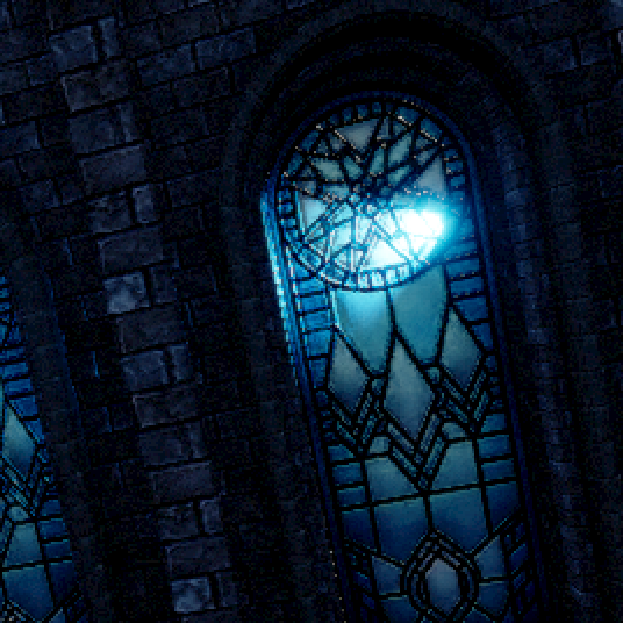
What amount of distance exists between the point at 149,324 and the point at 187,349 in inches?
10.9

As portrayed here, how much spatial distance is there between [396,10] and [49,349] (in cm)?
263

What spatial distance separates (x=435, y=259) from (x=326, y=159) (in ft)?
3.07

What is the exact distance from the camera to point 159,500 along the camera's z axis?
4.47 m

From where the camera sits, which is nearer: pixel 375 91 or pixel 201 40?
pixel 201 40

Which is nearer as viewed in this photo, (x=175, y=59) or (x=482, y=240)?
(x=175, y=59)

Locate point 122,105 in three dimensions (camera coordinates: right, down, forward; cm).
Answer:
(-115, -120, 455)

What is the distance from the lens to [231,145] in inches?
172

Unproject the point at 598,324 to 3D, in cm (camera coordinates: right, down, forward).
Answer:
(157, 12, 475)

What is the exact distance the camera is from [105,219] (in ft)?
14.8

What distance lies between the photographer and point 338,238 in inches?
199

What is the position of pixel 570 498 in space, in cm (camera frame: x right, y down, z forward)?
(147, 112, 464)

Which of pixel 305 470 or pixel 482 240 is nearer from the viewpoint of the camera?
pixel 305 470

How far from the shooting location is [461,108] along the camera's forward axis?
5039 millimetres

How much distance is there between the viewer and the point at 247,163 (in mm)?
4589

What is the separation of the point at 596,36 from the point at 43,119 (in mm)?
3129

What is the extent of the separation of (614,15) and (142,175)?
2650mm

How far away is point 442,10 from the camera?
4.47 meters

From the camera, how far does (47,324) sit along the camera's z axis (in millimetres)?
4335

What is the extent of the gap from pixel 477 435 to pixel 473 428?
0.05 meters

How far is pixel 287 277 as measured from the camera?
16.5 ft
